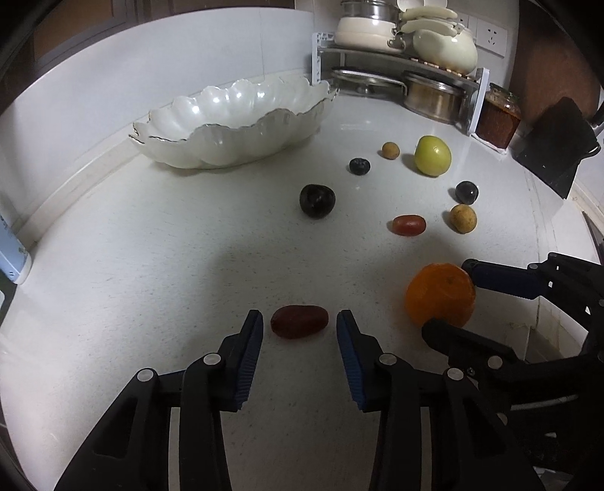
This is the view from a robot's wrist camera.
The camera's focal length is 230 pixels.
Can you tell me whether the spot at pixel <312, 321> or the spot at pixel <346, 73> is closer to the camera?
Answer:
spot at pixel <312, 321>
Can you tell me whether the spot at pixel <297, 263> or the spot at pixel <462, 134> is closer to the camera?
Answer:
spot at pixel <297, 263>
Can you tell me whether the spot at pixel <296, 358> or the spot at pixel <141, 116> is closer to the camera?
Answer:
spot at pixel <296, 358>
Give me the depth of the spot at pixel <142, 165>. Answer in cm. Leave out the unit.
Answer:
28.4
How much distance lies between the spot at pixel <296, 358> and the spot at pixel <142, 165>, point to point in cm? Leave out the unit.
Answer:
35.5
